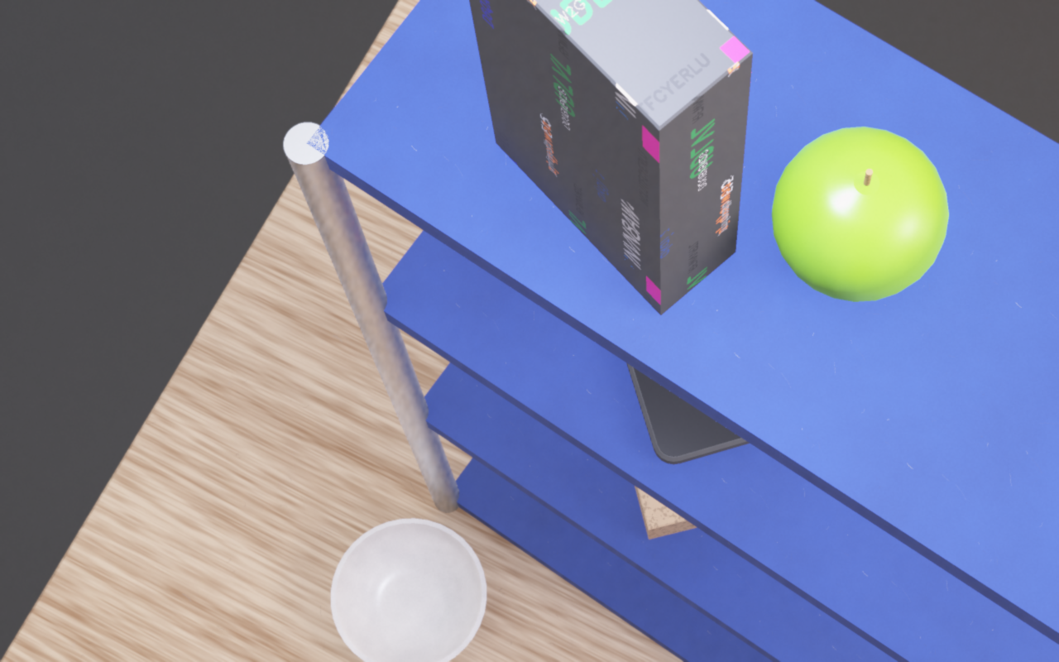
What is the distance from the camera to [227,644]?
1360mm

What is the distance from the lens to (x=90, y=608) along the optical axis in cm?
137.3

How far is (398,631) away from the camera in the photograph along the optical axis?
1351 millimetres

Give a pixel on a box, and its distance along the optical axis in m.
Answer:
[625,126], 0.670 m

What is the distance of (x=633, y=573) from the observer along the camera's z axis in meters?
1.344

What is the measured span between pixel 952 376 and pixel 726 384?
0.279 feet

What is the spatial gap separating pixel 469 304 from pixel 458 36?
19.3cm

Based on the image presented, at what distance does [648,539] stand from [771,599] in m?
0.075

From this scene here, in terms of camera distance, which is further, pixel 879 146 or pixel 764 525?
pixel 764 525

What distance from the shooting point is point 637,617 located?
133.4 centimetres

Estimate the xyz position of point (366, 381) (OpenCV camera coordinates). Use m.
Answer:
(-0.110, 0.034, 1.412)

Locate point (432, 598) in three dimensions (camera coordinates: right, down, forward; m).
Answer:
(-0.063, 0.173, 1.357)

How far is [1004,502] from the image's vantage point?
77.5cm

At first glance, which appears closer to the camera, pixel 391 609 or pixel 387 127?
pixel 387 127

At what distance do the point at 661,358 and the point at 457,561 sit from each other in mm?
578

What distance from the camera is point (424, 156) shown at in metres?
0.834

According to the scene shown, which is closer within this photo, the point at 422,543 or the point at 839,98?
the point at 839,98

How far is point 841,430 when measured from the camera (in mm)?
787
